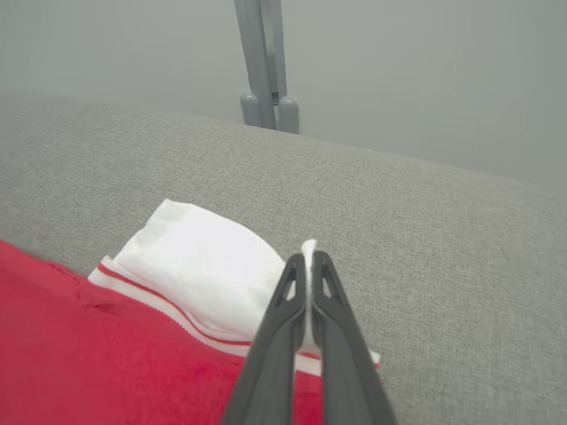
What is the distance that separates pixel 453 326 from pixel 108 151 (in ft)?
1.112

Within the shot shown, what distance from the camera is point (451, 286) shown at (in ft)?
0.640

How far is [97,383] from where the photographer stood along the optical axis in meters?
0.147

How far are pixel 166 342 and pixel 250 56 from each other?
499 millimetres

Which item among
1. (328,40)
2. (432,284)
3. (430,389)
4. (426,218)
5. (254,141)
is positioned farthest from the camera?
(328,40)

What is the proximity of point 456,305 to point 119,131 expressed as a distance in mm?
362

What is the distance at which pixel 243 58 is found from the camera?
0.520 metres

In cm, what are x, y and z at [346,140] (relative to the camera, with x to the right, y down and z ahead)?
(12.9, -14.8, 58.5)

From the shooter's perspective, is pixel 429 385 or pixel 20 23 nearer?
pixel 429 385

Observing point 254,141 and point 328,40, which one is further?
point 328,40

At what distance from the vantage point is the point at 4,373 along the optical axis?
0.511 ft

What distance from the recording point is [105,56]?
2.099 ft

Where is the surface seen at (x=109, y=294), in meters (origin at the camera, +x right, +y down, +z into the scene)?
(-0.095, 0.045, 0.164)

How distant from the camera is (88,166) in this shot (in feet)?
0.948

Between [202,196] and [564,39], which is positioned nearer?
[202,196]

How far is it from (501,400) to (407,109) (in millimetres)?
446

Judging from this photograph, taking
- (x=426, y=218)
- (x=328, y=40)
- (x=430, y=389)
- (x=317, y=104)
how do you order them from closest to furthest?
(x=430, y=389)
(x=426, y=218)
(x=328, y=40)
(x=317, y=104)

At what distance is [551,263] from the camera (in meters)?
0.207

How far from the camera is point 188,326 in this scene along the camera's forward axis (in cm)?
14.9

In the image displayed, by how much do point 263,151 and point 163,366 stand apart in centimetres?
20.6

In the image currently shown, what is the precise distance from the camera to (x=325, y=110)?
0.553m

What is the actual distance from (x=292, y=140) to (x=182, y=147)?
0.371 feet

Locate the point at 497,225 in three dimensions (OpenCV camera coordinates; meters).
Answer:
(0.181, 0.011, 0.232)
